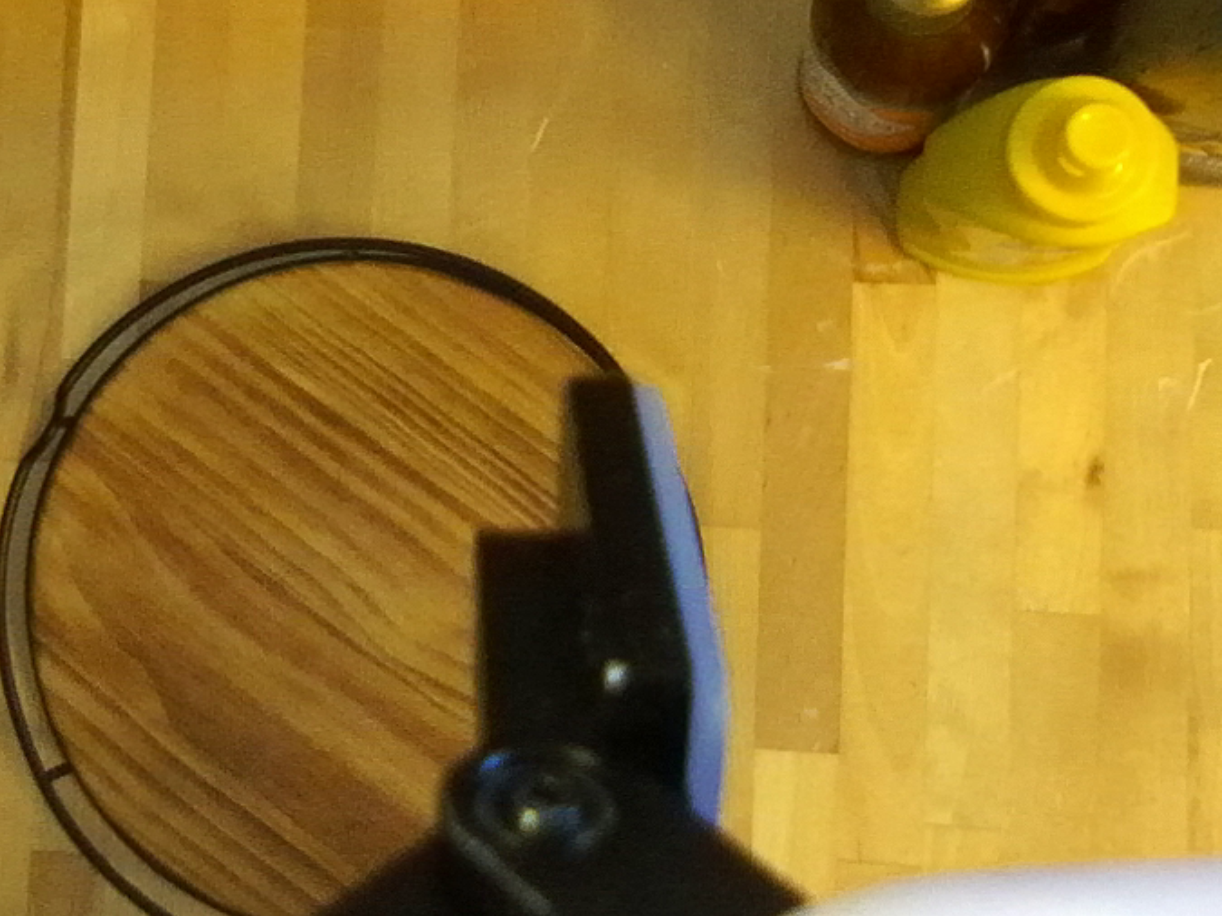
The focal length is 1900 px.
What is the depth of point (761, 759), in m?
0.647
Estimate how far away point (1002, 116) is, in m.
0.530
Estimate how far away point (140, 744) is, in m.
0.653
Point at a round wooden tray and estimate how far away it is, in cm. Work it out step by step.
Location: (305, 428)
Edges: (130, 897), (388, 242)
Size in pixels = √((388 - 130)² + (897 - 242)²) = 704 px
True size ≈ 24.1 cm
Depth = focal length × true size / size in pixels = 1900 × 24.1 / 704 = 65.0 cm
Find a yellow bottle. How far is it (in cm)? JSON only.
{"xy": [1041, 176], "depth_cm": 51.7}
